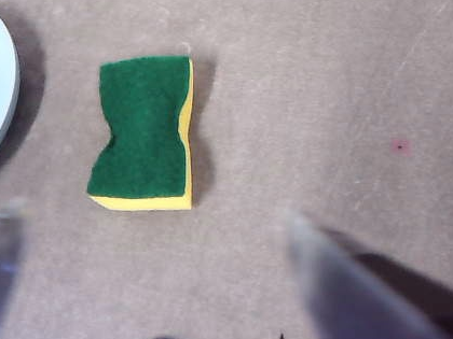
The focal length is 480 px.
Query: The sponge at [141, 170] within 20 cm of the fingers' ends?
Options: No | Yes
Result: Yes
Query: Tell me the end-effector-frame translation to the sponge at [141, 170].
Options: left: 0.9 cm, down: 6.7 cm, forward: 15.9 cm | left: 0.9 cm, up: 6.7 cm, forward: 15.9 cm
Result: left: 0.9 cm, down: 6.7 cm, forward: 15.9 cm
